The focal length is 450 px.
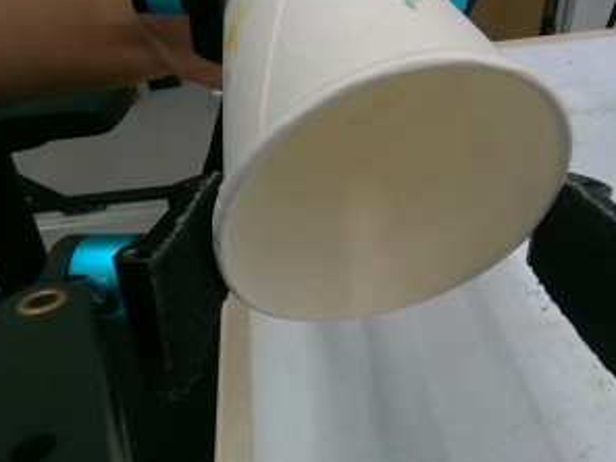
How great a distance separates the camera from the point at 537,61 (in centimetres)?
47.7

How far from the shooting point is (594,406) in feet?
0.561

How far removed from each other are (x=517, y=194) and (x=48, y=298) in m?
0.086

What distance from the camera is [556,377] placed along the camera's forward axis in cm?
18.3

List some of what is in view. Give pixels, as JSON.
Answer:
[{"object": "cup", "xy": [383, 192]}]

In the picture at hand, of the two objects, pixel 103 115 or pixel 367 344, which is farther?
pixel 103 115

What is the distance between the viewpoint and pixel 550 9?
5.877 feet

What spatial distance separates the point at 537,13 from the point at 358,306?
209.6 cm

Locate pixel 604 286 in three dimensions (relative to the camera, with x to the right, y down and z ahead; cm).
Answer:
(5.2, 1.0, 7.5)

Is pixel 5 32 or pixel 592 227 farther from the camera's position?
pixel 5 32

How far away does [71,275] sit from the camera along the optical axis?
8.4 centimetres

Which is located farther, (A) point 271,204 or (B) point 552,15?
(B) point 552,15

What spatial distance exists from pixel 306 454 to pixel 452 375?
69 millimetres

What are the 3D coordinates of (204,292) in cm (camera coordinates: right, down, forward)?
(-2.0, 1.2, 9.2)

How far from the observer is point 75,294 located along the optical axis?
7.3cm

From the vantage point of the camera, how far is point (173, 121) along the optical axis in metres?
2.013

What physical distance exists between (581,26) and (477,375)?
2094 mm

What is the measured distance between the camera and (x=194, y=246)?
88 millimetres
